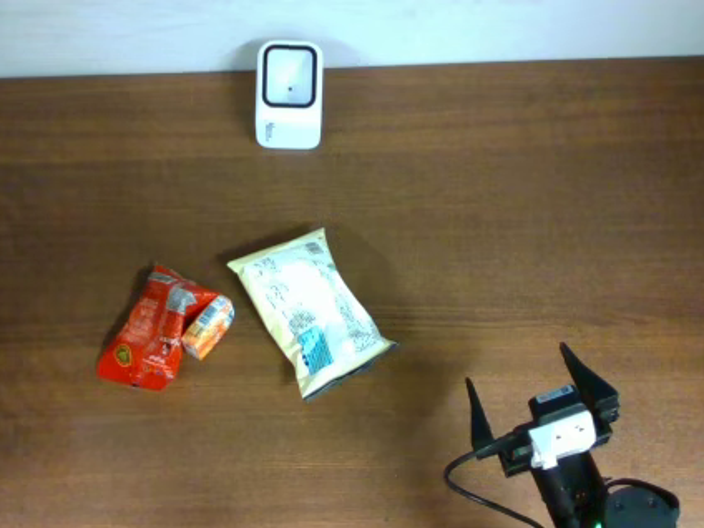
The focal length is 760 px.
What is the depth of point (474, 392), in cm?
75.1
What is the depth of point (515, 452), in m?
0.70
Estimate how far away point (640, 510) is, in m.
0.60
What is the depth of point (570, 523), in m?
0.68
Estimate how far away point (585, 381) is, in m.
0.71
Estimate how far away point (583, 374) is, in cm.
71.9
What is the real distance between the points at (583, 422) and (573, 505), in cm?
9.5
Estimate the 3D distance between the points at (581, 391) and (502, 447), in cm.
11.3
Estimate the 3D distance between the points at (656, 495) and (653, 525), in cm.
2.5
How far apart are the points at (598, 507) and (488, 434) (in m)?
0.12
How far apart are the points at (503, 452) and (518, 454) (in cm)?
1.3
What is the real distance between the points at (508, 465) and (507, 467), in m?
0.005
